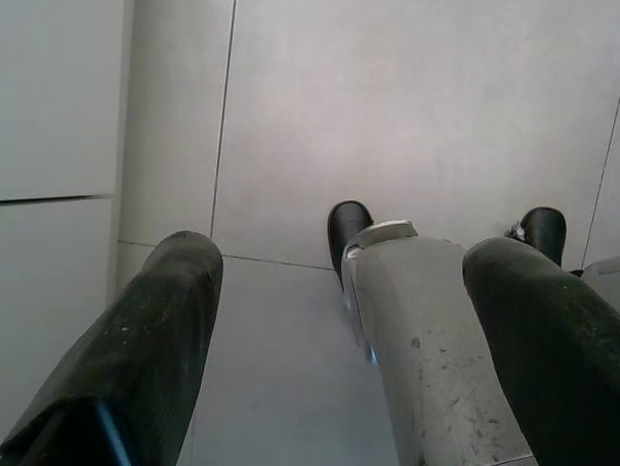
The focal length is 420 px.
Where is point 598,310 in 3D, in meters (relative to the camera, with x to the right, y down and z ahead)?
(0.046, 0.012, 0.066)

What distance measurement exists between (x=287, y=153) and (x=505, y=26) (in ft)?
1.176

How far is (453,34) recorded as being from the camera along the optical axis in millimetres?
587

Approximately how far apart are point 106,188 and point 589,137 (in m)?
0.673

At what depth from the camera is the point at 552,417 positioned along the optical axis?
0.235 ft

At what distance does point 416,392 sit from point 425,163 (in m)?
0.521

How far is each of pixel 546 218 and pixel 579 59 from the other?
0.758 ft

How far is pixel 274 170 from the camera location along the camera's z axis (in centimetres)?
61.8

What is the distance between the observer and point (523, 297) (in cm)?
7.7

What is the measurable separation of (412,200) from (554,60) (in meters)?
0.284

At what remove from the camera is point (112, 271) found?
0.597m

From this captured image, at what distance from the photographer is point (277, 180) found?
24.40 inches

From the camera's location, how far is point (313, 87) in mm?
601

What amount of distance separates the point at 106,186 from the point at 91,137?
6.5 cm

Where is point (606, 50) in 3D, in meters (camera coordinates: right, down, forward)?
(0.424, -0.260, 0.588)

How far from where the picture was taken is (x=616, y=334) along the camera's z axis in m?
0.061

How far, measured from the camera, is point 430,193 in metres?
0.615

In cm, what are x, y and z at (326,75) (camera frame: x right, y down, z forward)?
(2.4, -22.5, 59.8)
